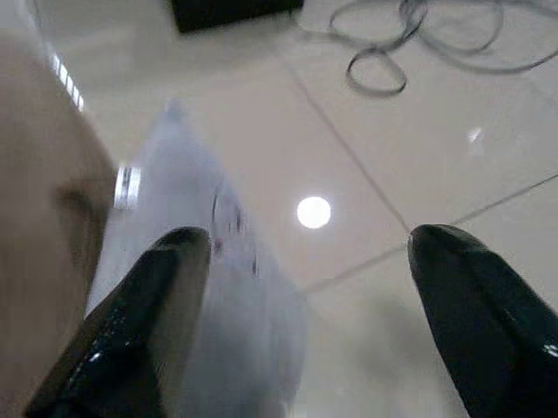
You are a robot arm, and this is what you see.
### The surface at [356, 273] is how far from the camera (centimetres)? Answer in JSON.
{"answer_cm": 62.3}

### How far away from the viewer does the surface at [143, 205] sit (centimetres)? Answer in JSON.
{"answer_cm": 20.6}

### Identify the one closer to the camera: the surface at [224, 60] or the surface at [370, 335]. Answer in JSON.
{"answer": "surface at [370, 335]"}

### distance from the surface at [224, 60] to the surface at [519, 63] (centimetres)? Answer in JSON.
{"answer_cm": 76.2}

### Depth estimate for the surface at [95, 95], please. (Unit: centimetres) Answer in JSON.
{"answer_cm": 83.9}

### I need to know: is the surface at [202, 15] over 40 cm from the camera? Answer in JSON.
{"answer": true}

